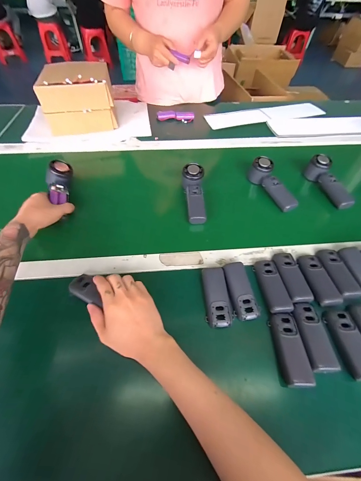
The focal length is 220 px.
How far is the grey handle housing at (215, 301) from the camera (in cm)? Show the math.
Edges: (213, 267), (221, 328)
Actual size ~ 11.0 cm
Size in the image = sqrt((221 - 213)**2 + (328 - 267)**2) = 62 px
Depth = focal length * actual size / size in the image = 220 * 11.0 / 62 = 39.0 cm
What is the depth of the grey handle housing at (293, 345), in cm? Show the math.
Edges: (276, 314), (301, 386)
Actual size ~ 12.2 cm
Size in the image = sqrt((301 - 276)**2 + (386 - 314)**2) = 76 px
Depth = focal length * actual size / size in the image = 220 * 12.2 / 76 = 35.3 cm
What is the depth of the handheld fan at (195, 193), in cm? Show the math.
Edges: (192, 163), (195, 224)
Actual size ~ 15.4 cm
Size in the image = sqrt((195 - 192)**2 + (224 - 163)**2) = 61 px
Depth = focal length * actual size / size in the image = 220 * 15.4 / 61 = 55.5 cm
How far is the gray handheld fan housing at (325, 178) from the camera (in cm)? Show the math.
Edges: (309, 160), (354, 203)
Actual size ~ 16.2 cm
Size in the image = sqrt((354 - 309)**2 + (203 - 160)**2) = 62 px
Depth = focal length * actual size / size in the image = 220 * 16.2 / 62 = 57.5 cm
